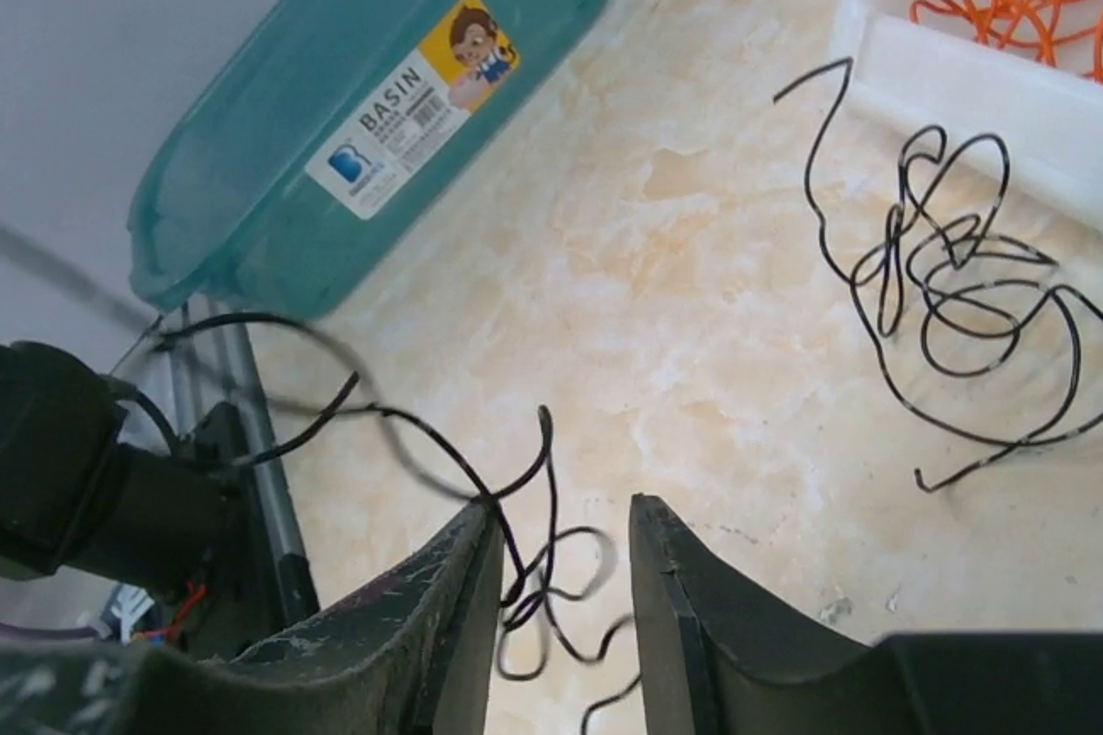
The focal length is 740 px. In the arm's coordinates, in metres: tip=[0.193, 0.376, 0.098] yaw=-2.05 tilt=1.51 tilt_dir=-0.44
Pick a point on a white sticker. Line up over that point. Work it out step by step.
White sticker: pixel (409, 107)
Going straight down, the gripper lands at: (743, 632)
Offset right in the picture ~ -0.120 m
Offset up in the picture ~ 0.280 m
Picture right, in the arm's axes = (cos(yaw), sin(yaw)) = (cos(-2.05), sin(-2.05)) = (-0.461, -0.887)
Picture up, in the arm's axes = (-sin(yaw), cos(yaw)) = (0.887, -0.461)
Move = offset right * picture right + offset up * picture up = -0.120 * (-0.461, -0.887) + 0.280 * (0.887, -0.461) = (0.304, -0.023) m
Goal = tip + move = (0.193, 0.376) + (0.304, -0.023) = (0.497, 0.353) m
Distance to move = sqrt(0.304**2 + (-0.023)**2) = 0.305 m
Already lined up (within 0.02 m)? 0.305 >= 0.02, so no
